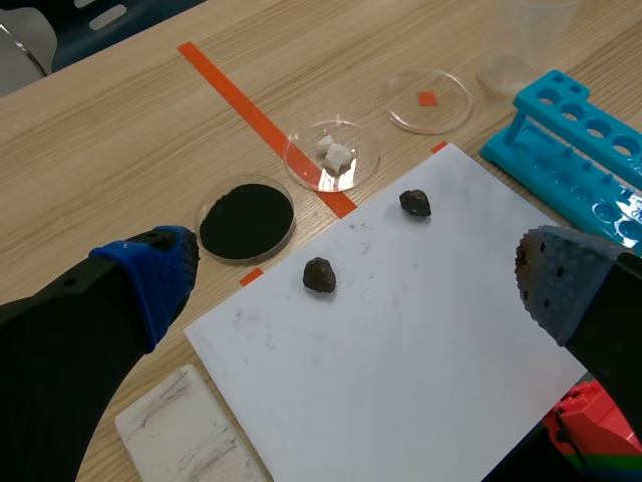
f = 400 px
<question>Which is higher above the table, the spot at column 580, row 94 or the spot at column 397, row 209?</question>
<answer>spot at column 580, row 94</answer>
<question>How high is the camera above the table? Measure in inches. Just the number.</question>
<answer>12</answer>
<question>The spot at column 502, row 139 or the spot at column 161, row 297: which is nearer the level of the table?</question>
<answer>spot at column 502, row 139</answer>
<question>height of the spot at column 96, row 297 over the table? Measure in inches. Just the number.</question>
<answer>9</answer>
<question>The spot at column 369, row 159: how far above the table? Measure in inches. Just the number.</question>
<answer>0</answer>
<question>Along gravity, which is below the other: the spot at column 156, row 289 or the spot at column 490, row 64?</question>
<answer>spot at column 490, row 64</answer>
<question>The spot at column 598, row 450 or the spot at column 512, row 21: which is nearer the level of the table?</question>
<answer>spot at column 598, row 450</answer>
